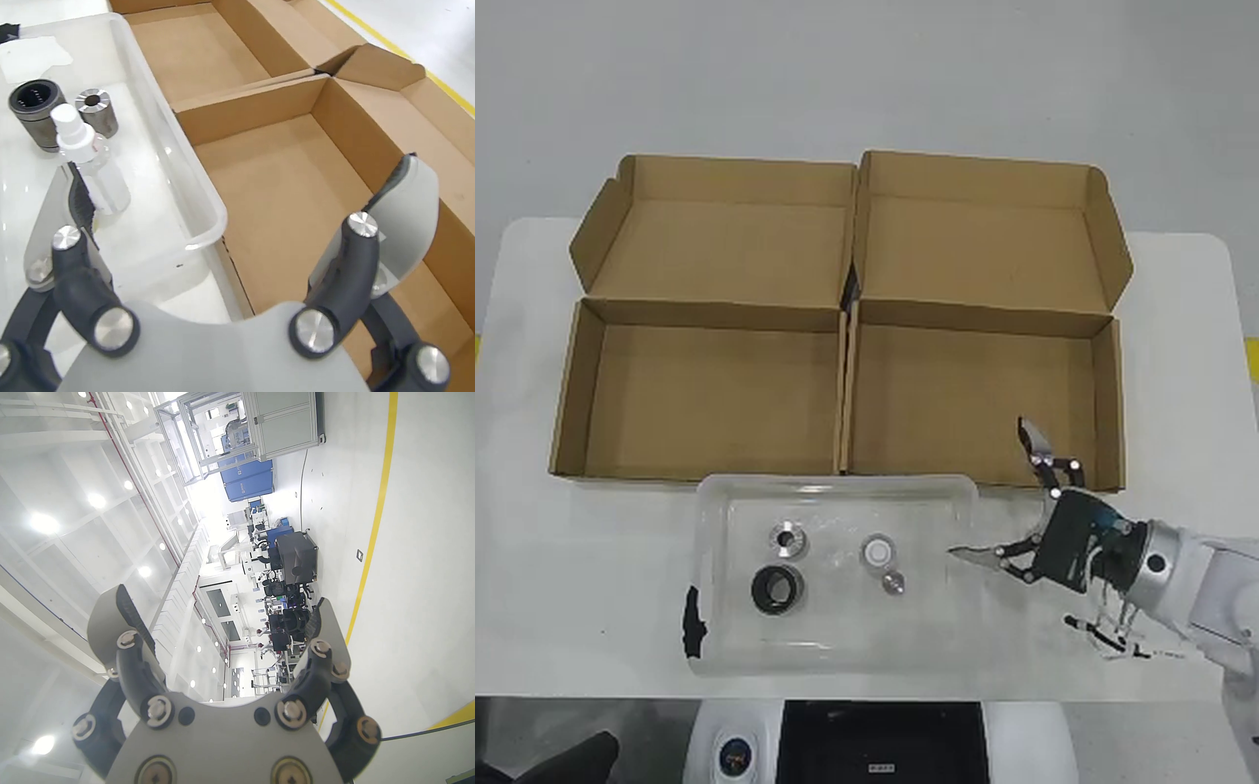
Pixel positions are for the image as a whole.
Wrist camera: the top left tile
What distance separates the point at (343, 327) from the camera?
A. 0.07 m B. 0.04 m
A. 0.07 m
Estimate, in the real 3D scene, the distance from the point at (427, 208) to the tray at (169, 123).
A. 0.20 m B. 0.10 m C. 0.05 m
A. 0.20 m
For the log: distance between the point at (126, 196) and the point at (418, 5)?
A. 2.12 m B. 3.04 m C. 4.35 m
B. 3.04 m
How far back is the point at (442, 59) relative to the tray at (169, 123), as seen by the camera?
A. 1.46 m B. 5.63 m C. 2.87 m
A. 1.46 m
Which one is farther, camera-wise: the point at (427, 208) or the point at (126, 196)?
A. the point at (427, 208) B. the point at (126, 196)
B. the point at (126, 196)
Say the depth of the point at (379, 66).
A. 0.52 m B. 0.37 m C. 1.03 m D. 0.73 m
B. 0.37 m
